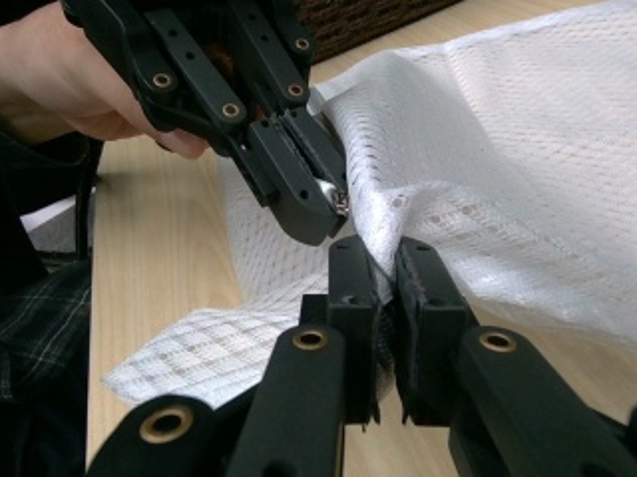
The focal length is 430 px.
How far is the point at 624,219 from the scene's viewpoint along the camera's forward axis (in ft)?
0.596

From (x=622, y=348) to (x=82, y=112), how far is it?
24.8 cm

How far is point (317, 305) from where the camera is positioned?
0.296 ft

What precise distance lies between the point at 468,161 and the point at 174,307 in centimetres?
17.0

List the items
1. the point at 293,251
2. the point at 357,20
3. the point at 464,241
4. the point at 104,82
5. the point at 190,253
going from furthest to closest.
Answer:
the point at 357,20
the point at 190,253
the point at 293,251
the point at 104,82
the point at 464,241

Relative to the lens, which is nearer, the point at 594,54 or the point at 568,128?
the point at 568,128

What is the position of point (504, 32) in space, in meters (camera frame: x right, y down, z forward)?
(0.133, -0.147, 0.302)

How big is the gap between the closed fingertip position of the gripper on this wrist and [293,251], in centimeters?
11.7

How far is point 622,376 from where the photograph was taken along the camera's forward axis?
0.142m

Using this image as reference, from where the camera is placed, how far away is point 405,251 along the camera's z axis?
3.65 inches

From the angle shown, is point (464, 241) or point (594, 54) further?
point (594, 54)

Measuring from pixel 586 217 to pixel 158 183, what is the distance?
26.5cm

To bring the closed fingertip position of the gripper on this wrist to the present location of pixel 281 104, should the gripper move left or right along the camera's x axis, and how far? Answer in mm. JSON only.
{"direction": "left", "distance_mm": 26}

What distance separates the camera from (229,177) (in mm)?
290

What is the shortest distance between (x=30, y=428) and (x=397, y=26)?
0.404 m

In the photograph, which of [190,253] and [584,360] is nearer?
[584,360]

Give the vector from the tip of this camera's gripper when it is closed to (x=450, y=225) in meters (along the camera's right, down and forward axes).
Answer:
(0.023, -0.010, 0.007)

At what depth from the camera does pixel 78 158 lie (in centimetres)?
29.0

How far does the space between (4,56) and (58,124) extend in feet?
0.143

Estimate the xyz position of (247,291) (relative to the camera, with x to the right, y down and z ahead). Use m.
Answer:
(-0.035, 0.026, 0.219)

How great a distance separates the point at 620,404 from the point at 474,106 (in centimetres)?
18.6

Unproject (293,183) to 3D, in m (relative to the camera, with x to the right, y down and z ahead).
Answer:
(-0.007, -0.017, 0.132)

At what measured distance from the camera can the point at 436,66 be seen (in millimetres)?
297

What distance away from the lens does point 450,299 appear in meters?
0.073

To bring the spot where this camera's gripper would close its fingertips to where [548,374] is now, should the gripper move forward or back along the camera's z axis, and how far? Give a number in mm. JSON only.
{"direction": "back", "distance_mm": 54}

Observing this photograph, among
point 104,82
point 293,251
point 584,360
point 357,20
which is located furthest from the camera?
point 357,20

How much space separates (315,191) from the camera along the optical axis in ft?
0.436
